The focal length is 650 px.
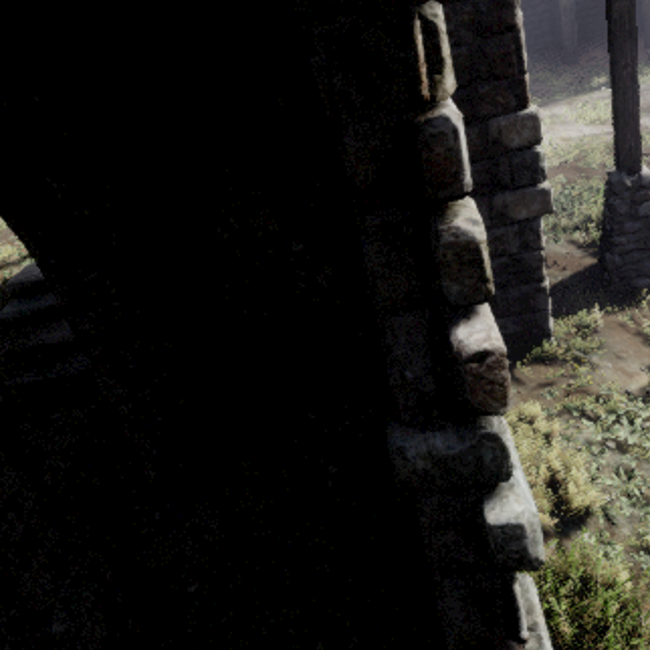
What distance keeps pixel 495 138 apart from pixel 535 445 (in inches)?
130

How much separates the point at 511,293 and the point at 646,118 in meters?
9.35

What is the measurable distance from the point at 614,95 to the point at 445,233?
7.23 meters

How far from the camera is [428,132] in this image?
2.54 metres

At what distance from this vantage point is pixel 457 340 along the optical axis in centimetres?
270

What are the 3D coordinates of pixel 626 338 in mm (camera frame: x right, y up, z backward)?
(4008, -153, -8639)

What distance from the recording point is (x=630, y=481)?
654 centimetres

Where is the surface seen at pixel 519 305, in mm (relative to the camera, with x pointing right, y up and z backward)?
(2446, 260, -8127)

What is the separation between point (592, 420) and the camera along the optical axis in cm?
736

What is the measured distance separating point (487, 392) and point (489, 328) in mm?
269

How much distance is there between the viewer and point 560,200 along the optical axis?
39.6ft

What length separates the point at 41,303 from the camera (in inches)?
412

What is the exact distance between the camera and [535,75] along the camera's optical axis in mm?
20295

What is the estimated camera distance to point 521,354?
8.46m

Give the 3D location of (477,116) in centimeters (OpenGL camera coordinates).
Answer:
(166, 228, -698)

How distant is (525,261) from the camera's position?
782 centimetres

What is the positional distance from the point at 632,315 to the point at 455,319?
7.27 m

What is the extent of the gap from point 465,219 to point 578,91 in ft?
59.2
